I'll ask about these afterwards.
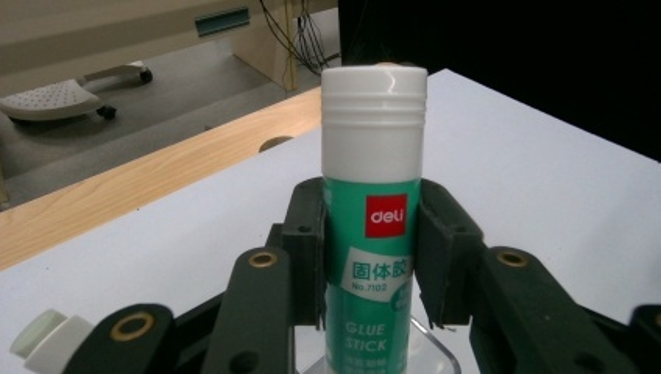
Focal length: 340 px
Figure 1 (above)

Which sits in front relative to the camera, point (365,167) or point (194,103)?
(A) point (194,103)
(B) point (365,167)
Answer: B
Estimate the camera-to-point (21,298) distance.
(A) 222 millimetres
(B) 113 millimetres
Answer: A
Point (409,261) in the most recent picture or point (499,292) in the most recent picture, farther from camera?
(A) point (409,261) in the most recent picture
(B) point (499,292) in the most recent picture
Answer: A
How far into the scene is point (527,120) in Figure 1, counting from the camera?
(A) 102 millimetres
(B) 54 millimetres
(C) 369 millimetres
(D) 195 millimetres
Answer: C
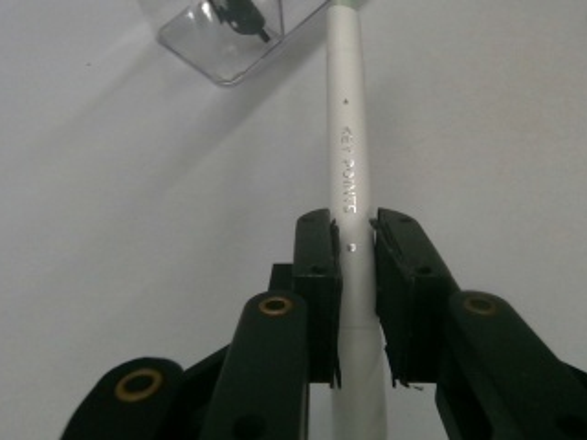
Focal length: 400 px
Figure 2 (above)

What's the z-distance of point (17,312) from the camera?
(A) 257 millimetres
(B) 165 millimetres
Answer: B
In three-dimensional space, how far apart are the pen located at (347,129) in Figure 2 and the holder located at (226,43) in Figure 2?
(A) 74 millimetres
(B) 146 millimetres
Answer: B
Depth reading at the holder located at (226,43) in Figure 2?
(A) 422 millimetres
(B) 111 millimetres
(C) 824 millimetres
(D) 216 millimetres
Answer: D
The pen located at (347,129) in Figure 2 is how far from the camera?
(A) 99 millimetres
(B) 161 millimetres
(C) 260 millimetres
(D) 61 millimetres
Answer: A
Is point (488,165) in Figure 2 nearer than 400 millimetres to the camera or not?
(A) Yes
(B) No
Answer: A
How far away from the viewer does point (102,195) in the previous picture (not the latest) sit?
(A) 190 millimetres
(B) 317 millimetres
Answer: B
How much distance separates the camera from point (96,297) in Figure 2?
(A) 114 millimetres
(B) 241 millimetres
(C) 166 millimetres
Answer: C
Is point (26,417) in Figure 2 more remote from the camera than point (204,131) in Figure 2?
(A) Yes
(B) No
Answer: B
